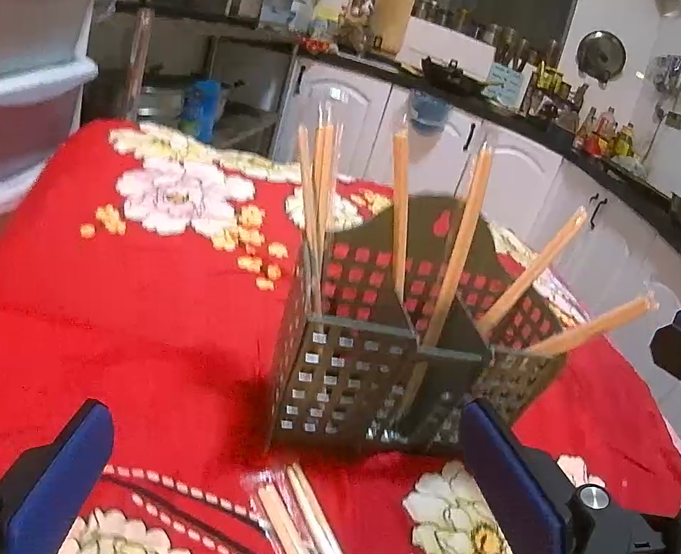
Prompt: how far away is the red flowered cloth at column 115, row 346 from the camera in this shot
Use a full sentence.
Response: The camera sees the red flowered cloth at column 115, row 346 at a depth of 27.6 centimetres.

